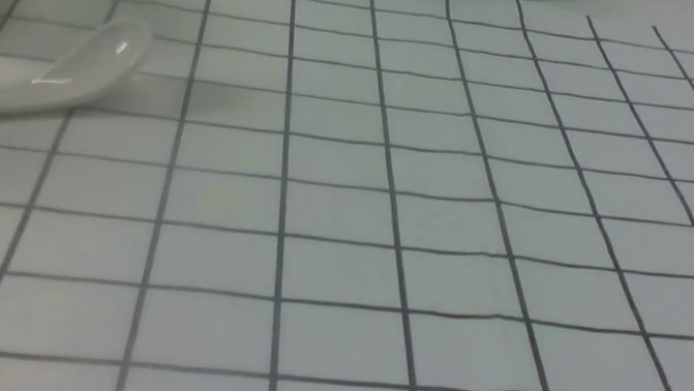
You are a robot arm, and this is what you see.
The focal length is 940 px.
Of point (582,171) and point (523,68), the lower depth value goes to point (582,171).
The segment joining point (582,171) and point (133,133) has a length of 21.7 cm.
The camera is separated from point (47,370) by 30.8 cm.
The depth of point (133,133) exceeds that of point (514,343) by 8.5 cm.
